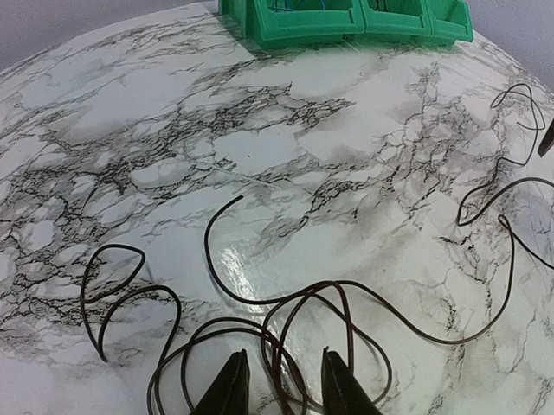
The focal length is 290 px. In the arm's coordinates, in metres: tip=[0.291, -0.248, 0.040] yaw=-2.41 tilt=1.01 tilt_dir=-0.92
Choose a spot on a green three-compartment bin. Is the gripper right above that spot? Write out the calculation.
Green three-compartment bin: at (278, 23)
Spot straight below the gripper: (277, 368)
Error right in the image ≈ -0.002 m
Error up in the image ≈ 0.269 m
Image right, in the arm's axes = (cos(yaw), sin(yaw)) = (cos(-2.41), sin(-2.41)) = (-0.744, -0.668)
Image up, in the arm's axes = (-sin(yaw), cos(yaw)) = (0.668, -0.744)
Move = error right × image right + error up × image up = -0.002 × (-0.744, -0.668) + 0.269 × (0.668, -0.744) = (0.181, -0.199) m
Target = tip + move = (0.291, -0.248) + (0.181, -0.199) = (0.472, -0.447) m
Distance to move = √(0.181² + (-0.199)²) = 0.269 m
Lined up (within 0.02 m)? 0.269 ≥ 0.02, so no
